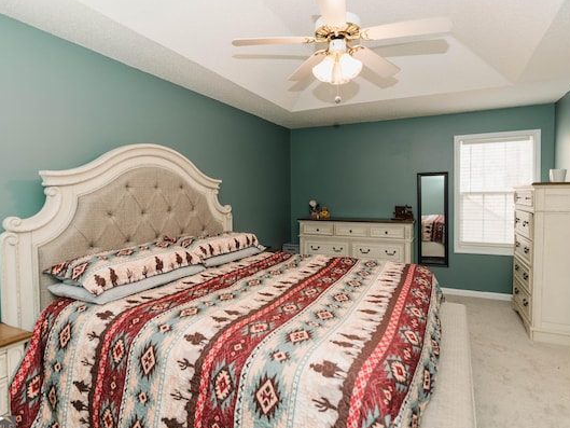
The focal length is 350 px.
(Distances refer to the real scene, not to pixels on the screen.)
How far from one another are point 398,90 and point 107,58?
9.28 feet

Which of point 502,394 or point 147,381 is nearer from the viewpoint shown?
point 147,381

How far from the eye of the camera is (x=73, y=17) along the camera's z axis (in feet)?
6.88

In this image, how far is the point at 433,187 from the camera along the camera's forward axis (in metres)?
4.73

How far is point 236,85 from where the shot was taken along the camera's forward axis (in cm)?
335

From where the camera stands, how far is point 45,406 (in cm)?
187

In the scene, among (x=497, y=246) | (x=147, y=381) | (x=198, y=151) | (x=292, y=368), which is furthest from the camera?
(x=497, y=246)

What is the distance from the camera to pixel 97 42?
2421 millimetres

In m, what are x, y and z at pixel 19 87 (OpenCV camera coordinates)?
(-1.59, -0.76, 2.14)

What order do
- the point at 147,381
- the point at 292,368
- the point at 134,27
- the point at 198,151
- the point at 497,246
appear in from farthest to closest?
the point at 497,246 → the point at 198,151 → the point at 134,27 → the point at 147,381 → the point at 292,368

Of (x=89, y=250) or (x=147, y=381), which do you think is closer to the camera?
(x=147, y=381)

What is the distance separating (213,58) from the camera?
2.91 metres

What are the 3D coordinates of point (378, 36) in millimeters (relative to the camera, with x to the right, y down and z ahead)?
(509, -965, 1897)

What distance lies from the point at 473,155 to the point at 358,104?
1.72 metres

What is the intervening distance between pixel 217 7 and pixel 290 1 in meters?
0.59

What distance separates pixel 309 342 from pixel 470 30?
2.81 metres

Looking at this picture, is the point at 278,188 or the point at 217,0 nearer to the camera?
the point at 217,0

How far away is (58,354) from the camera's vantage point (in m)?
1.81

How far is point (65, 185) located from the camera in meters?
2.24

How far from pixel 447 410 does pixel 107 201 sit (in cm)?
236

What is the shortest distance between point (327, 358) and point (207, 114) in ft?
9.81

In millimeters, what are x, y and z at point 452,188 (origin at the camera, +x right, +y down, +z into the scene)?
(2208, -343, 4631)

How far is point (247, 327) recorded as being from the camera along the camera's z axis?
1.57m
